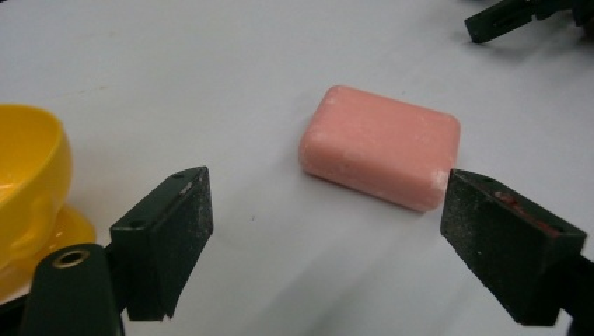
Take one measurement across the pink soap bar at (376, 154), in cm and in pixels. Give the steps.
Actual size ≈ 5.4 cm
Endpoints: (364, 192), (394, 101)
Size in the image = √((394 - 364)² + (192 - 101)²) = 96 px
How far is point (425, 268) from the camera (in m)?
0.143
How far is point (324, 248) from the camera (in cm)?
14.8
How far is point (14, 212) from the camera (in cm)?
10.0
